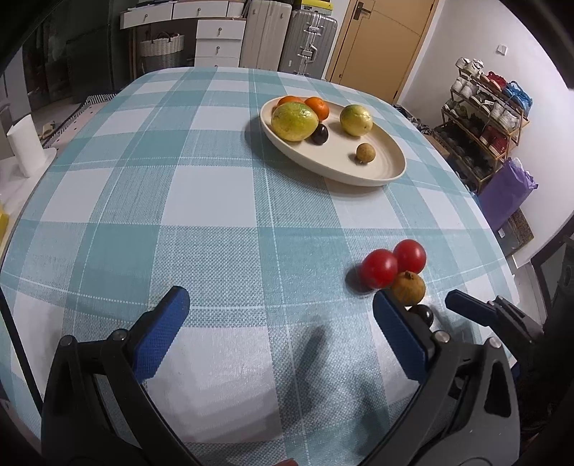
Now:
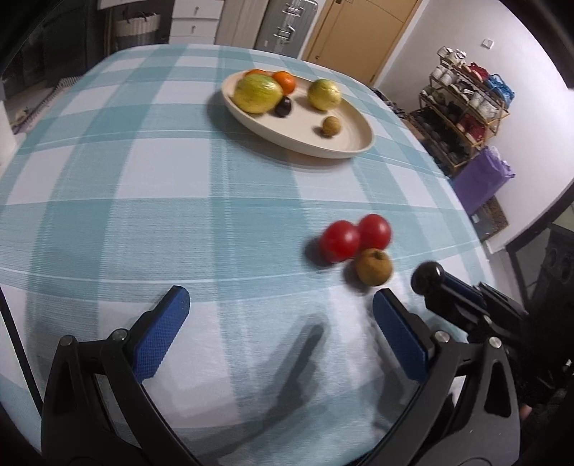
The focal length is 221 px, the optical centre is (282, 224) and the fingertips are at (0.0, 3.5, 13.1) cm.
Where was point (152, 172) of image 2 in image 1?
[196, 200]
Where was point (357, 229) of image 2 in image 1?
[395, 257]
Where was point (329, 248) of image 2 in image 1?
[370, 275]
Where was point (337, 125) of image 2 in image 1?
[371, 152]
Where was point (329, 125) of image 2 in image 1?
[363, 152]
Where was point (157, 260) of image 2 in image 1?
[206, 286]
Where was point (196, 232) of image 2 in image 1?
[245, 261]
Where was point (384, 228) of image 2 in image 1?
[419, 253]
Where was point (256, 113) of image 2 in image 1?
[294, 141]
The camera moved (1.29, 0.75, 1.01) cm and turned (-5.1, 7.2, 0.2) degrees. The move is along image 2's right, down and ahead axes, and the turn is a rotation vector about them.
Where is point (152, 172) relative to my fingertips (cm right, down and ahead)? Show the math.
In image 1: (196, 200)
Lens distortion: too large to triangulate
Estimated depth ≈ 16.0 cm
Right of the camera ≈ -11.0 cm
Down from the camera ≈ -4.4 cm
From the fingertips = (right, down, depth) - fingertips = (-11.0, -4.4, 16.0) - (0.0, 3.5, 13.1) = (-11.0, -7.9, 2.9) cm
Would the fingertips close on that exact spot? no
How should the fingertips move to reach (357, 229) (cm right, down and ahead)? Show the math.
In image 1: (395, 257)
Lens distortion: too large to triangulate
Estimated depth ≈ 16.0 cm
Right of the camera ≈ 5.7 cm
Down from the camera ≈ 0.4 cm
From the fingertips = (right, down, depth) - fingertips = (5.7, 0.4, 16.0) - (0.0, 3.5, 13.1) = (5.7, -3.1, 2.9) cm
Would the fingertips close on that exact spot? no
